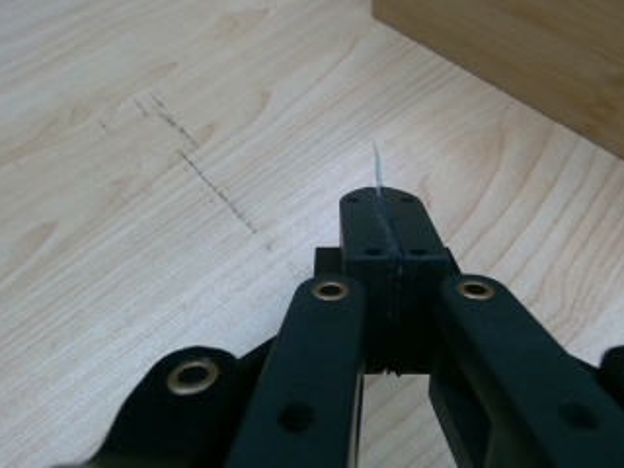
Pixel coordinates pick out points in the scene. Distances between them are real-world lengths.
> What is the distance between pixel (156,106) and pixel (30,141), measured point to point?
2.5 inches
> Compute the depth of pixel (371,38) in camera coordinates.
9.4 inches
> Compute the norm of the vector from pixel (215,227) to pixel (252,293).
1.4 inches
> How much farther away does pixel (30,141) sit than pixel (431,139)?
1.2 inches
